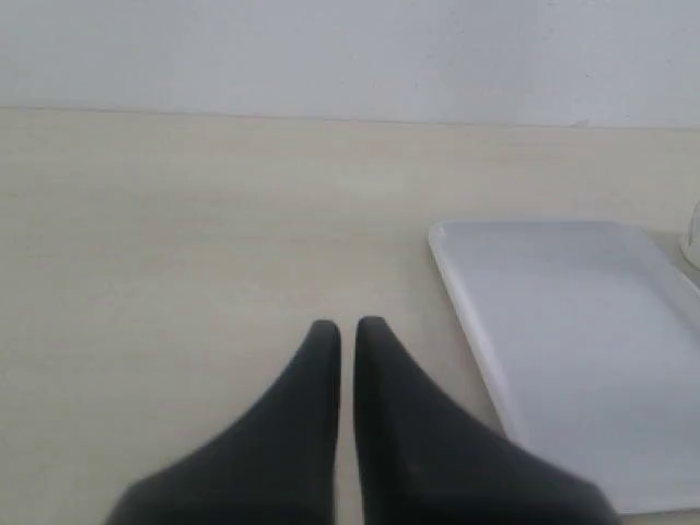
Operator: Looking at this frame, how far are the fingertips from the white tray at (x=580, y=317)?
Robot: About 324 mm.
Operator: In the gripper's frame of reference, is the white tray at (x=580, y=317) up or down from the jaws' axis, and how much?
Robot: Down by 121 mm.
